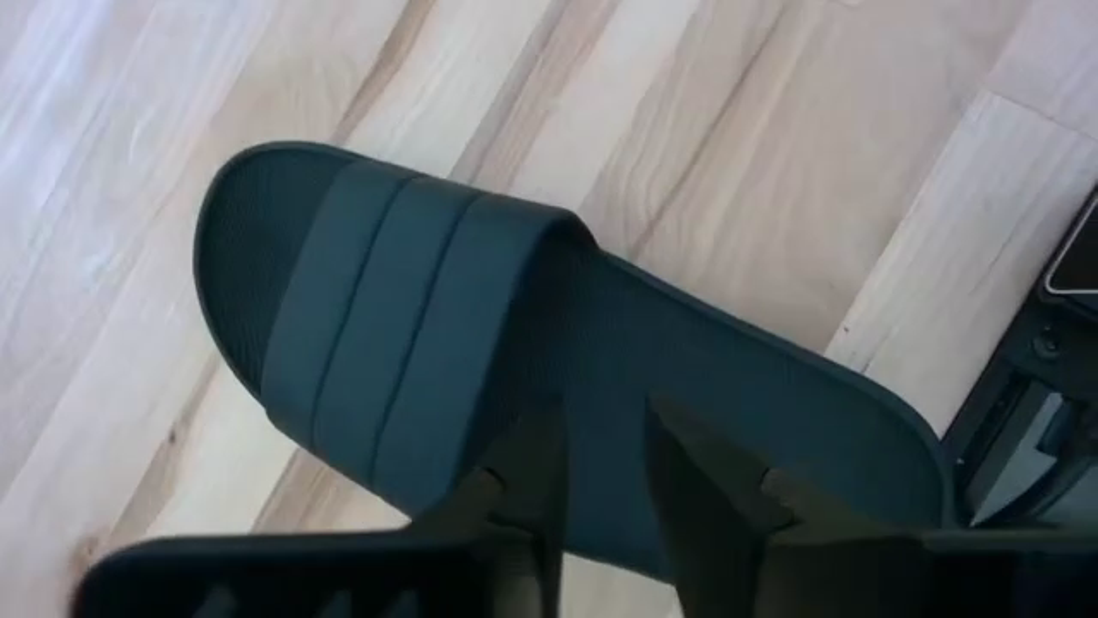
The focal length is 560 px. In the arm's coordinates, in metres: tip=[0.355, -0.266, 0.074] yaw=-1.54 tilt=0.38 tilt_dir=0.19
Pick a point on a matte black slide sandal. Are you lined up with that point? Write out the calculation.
Matte black slide sandal: at (515, 395)
Going straight down, the gripper lands at: (601, 388)
Error right in the image ≈ -0.022 m
Error up in the image ≈ 0.000 m
Image right, in the arm's axes = (cos(yaw), sin(yaw)) = (cos(-1.54), sin(-1.54)) = (0.031, -1.000)
Image up, in the arm's axes = (-sin(yaw), cos(yaw)) = (1.000, 0.031)
Move = error right · image right + error up · image up = -0.022 · (0.031, -1.000) + 0.000 · (1.000, 0.031) = (-0.001, 0.022) m
New position = tip + move = (0.355, -0.266) + (-0.001, 0.022) = (0.354, -0.244) m
Length of the move = √((-0.001)² + 0.022²) = 0.022 m
Lined up (within 0.02 m)? 0.022 ≥ 0.02, so no
